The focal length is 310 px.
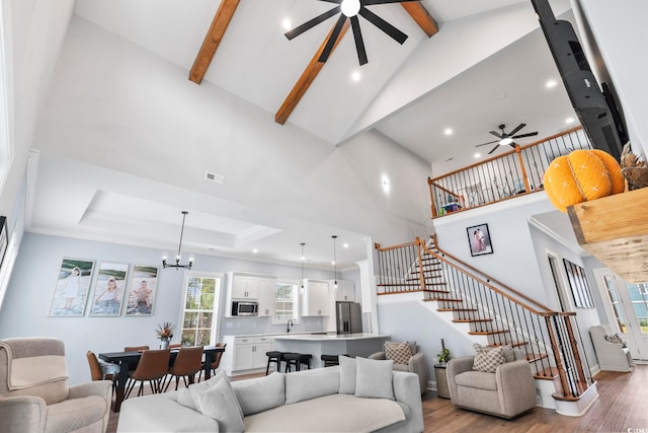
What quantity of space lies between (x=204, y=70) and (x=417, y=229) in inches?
245

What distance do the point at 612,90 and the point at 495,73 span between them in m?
6.06

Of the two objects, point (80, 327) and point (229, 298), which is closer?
point (80, 327)

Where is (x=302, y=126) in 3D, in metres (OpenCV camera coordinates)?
(-0.42, -1.73, 5.90)

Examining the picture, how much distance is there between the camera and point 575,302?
6297 millimetres

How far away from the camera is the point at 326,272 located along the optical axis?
1068 centimetres

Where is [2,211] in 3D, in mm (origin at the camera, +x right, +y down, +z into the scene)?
(-2615, -41, 2498)

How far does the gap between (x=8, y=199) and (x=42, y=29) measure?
58.3 inches

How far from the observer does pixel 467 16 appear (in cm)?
484

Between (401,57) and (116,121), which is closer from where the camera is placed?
(116,121)

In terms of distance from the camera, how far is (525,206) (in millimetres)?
5605

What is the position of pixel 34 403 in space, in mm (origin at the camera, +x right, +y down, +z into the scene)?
(-2370, 1527, 2518)

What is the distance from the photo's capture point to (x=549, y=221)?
5.71 m

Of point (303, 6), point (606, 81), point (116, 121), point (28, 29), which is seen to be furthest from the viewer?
point (303, 6)

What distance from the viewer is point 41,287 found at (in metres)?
5.44

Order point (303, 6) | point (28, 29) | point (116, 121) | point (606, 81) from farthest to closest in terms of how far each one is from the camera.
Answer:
point (303, 6) > point (116, 121) > point (28, 29) > point (606, 81)

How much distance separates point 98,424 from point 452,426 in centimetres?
373

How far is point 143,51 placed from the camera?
14.1ft

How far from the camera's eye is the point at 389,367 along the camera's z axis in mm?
3367

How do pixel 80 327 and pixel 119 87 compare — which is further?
pixel 80 327

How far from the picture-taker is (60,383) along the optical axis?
125 inches

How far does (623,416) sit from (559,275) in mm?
3185

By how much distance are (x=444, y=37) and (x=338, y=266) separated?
6.97 metres
